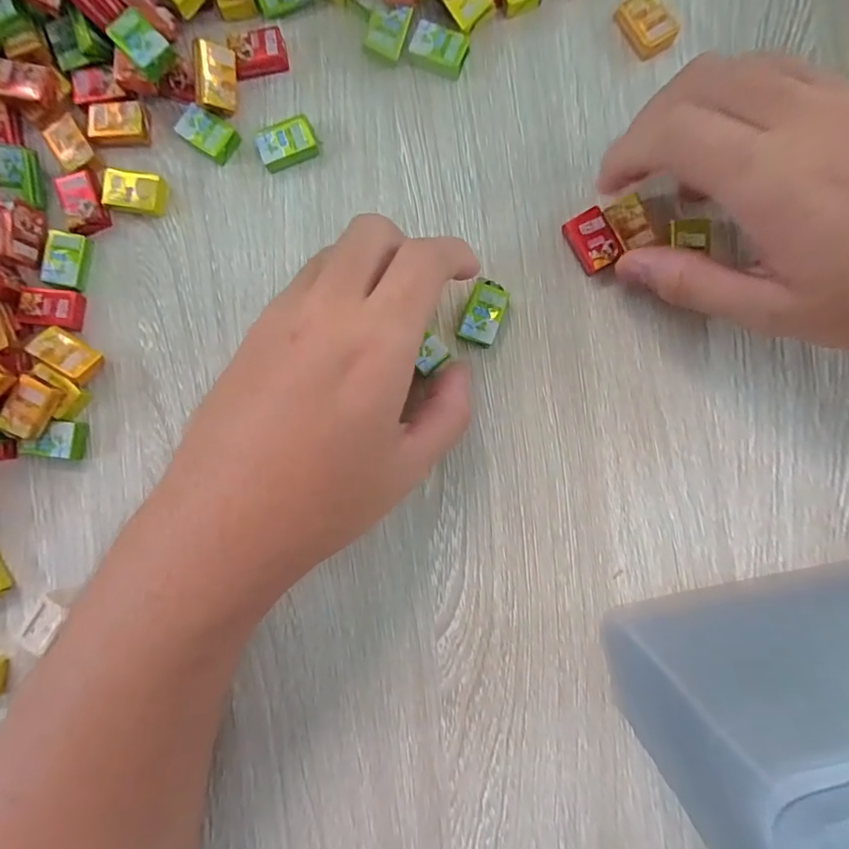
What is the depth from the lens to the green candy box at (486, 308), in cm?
22.6
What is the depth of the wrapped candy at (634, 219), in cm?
22.0
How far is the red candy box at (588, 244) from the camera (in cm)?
22.4
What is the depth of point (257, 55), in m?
0.23
